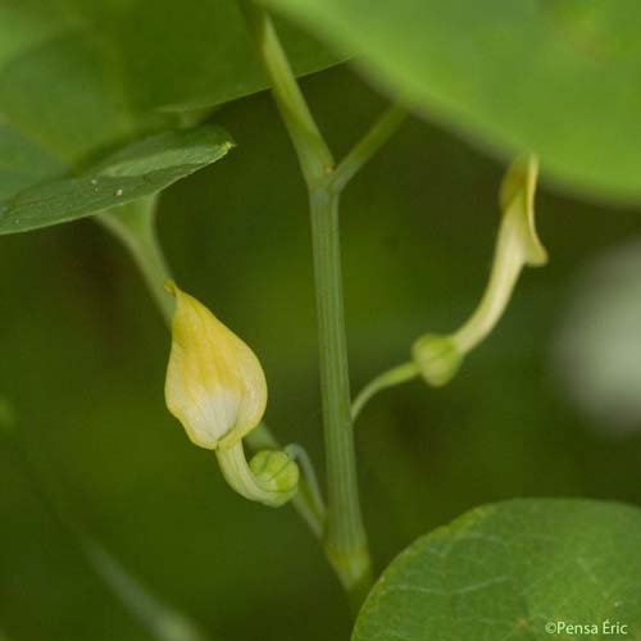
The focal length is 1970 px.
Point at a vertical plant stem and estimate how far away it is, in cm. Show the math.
Pixel: (337, 403)
Opposite edges: (322, 191), (357, 603)
Span in the image = √((357 - 322)² + (603 - 191)²) = 413 px
True span ≈ 4.6 cm
Distance = focal length × true span / span in the image = 1970 × 4.6 / 413 = 21.9 cm
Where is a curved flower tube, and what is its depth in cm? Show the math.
Pixel: (501, 277)
Opposite edges: (435, 385), (537, 164)
Span in the image = √((537 - 435)² + (385 - 164)²) = 243 px
True span ≈ 2.9 cm
Distance = focal length × true span / span in the image = 1970 × 2.9 / 243 = 23.5 cm
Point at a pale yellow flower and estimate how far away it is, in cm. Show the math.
Pixel: (212, 377)
Opposite edges: (174, 283), (233, 444)
Span in the image = √((233 - 174)² + (444 - 283)²) = 171 px
True span ≈ 1.8 cm
Distance = focal length × true span / span in the image = 1970 × 1.8 / 171 = 20.7 cm
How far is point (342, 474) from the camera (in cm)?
22.1
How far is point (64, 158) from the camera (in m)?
0.249
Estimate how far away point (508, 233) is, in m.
0.230
